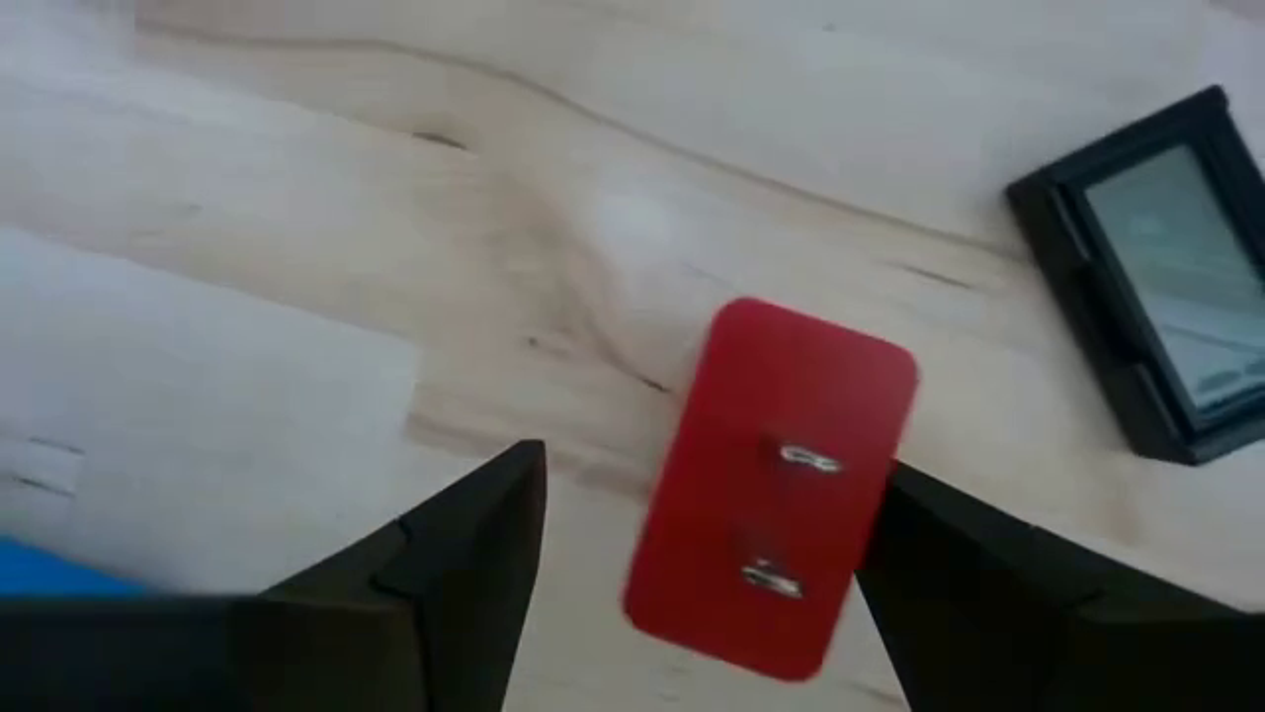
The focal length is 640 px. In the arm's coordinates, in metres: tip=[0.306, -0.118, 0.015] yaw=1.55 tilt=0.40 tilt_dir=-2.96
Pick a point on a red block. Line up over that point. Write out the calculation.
Red block: pixel (769, 485)
Spot straight below the gripper: (695, 469)
Offset right in the picture ~ 0.009 m
Offset up in the picture ~ 0.002 m
Picture right, in the arm's axes = (cos(yaw), sin(yaw)) = (cos(1.55), sin(1.55)) = (0.021, 1.000)
Picture up, in the arm's axes = (-sin(yaw), cos(yaw)) = (-1.000, 0.021)
Move = offset right * picture right + offset up * picture up = 0.009 * (0.021, 1.000) + 0.002 * (-1.000, 0.021) = (-0.002, 0.009) m
Target = tip + move = (0.306, -0.118) + (-0.002, 0.009) = (0.304, -0.109) m
Length of the move = sqrt((-0.002)**2 + 0.009**2) = 0.009 m
Already lined up (within 0.02 m)? 0.009 < 0.02, so yes
